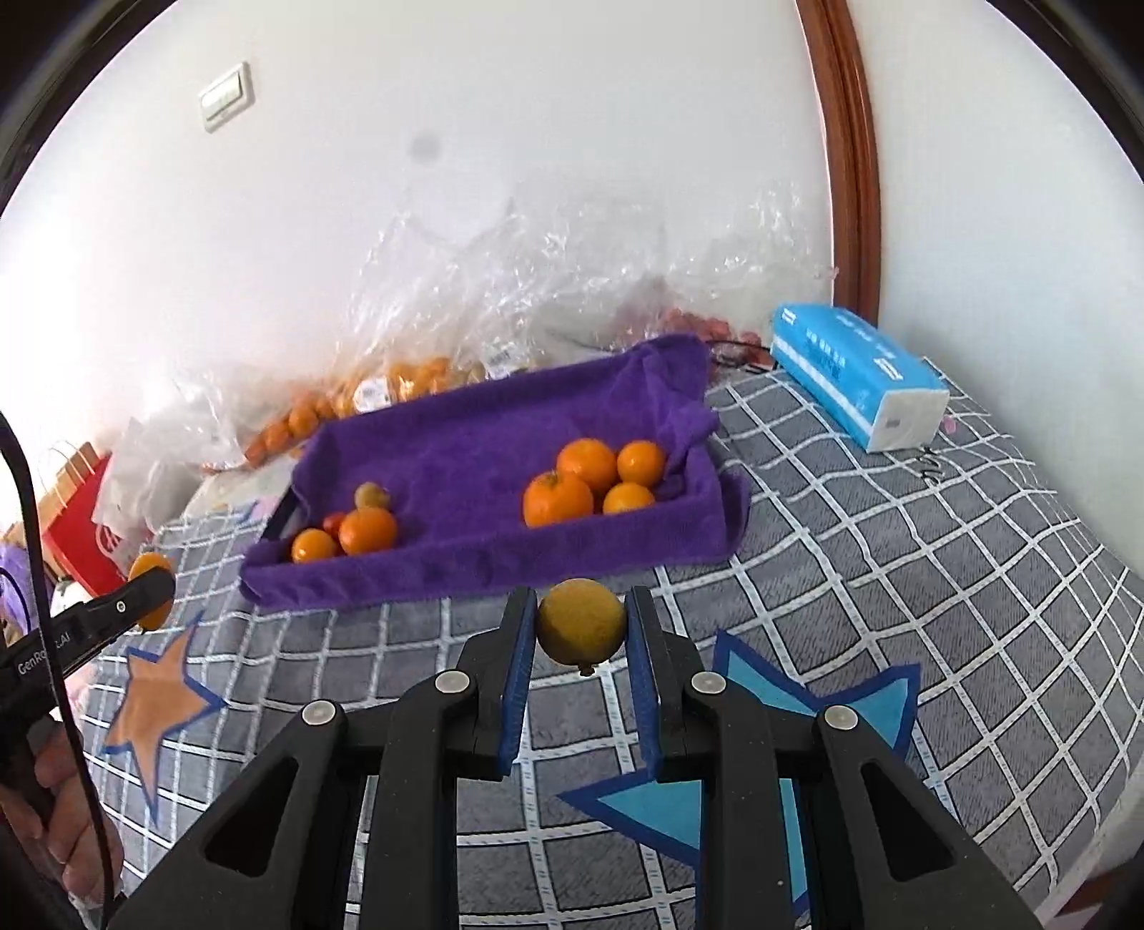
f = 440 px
The smaller yellow fruit — how wide is it in reality? Round it. Spell it out.
=> One inch
